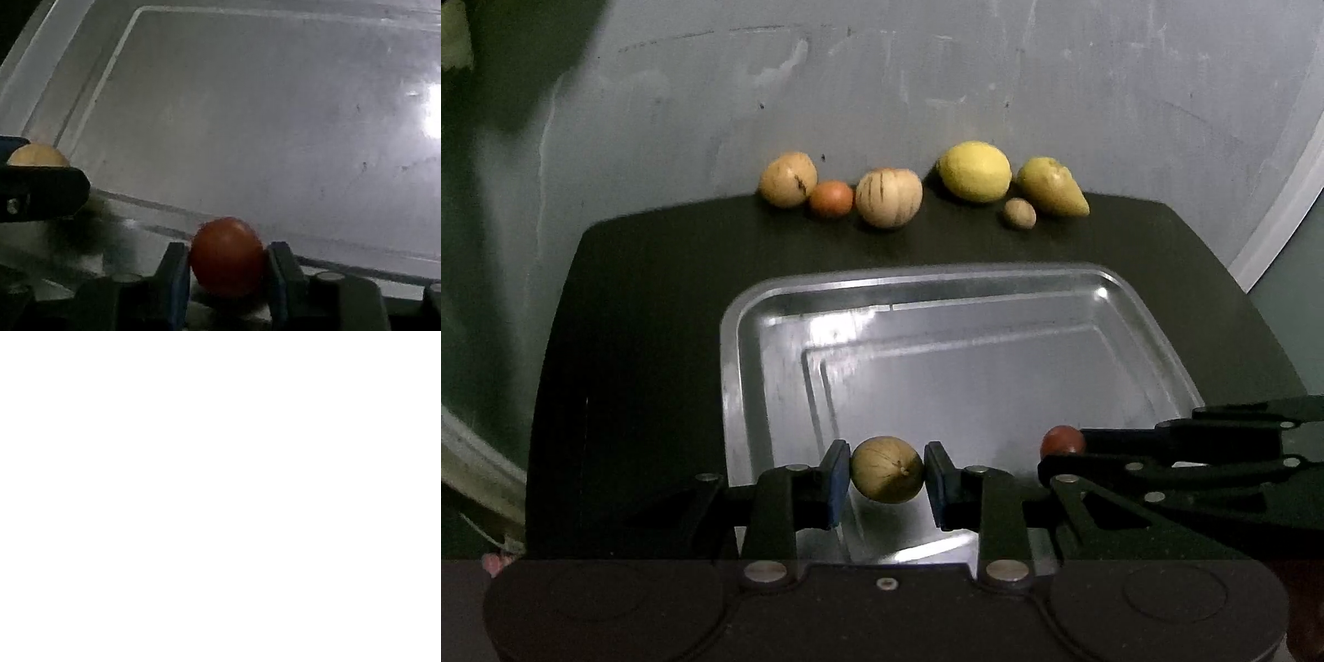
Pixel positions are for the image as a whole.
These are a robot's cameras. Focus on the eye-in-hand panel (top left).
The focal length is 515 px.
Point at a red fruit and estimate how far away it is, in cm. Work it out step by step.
Location: (228, 257)
Endpoints: (227, 217), (227, 299)
Size in pixels = 299 − 217 = 82 px
True size ≈ 2.2 cm
Depth = focal length × true size / size in pixels = 515 × 2.2 / 82 = 13.8 cm
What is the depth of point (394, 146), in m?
0.18
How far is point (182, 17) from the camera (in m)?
0.24
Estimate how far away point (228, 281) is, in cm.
12.8
